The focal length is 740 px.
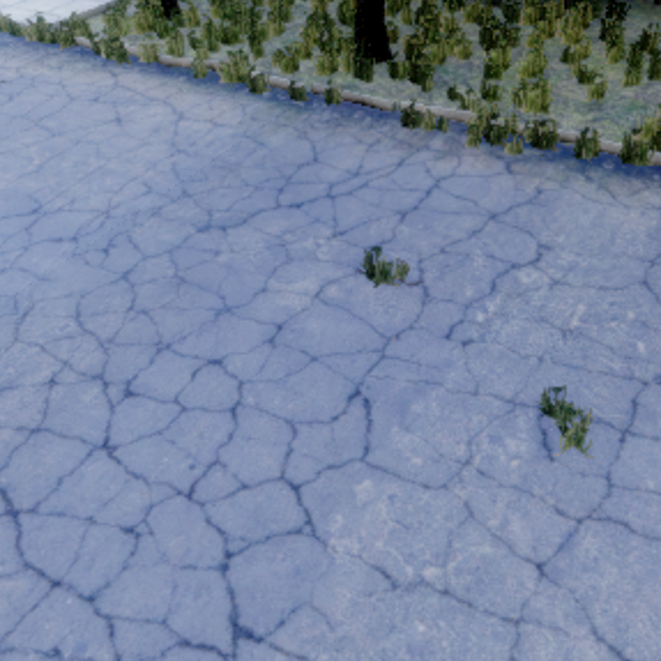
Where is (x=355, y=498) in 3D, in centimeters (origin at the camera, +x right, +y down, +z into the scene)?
(23, 134, 579)

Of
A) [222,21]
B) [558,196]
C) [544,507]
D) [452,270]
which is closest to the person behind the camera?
[544,507]

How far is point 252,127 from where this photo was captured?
36.3 ft

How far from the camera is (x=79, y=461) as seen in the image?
638cm

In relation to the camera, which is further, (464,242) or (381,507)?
(464,242)

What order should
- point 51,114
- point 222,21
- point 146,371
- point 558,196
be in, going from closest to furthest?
point 146,371 < point 558,196 < point 51,114 < point 222,21

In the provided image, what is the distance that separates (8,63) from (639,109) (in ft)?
34.9

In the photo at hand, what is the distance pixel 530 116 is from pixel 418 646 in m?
8.30

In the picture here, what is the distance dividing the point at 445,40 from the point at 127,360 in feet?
26.7

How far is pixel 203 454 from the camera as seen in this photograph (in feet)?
20.7

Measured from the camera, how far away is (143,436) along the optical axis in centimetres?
653

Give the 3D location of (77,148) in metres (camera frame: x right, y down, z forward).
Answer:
(-3.47, -2.52, 10.92)

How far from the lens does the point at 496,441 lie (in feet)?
20.0

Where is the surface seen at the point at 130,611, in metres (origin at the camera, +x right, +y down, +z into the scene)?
(-1.36, 1.97, 5.26)

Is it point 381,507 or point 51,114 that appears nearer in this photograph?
point 381,507

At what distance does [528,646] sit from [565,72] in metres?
9.91

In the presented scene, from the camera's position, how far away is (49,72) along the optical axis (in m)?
13.2

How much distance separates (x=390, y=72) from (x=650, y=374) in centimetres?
739

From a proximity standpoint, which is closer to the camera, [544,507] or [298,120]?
[544,507]

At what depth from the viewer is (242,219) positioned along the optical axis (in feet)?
30.0

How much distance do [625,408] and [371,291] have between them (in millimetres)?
2894

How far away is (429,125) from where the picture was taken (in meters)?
10.6

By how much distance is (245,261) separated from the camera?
8.45m
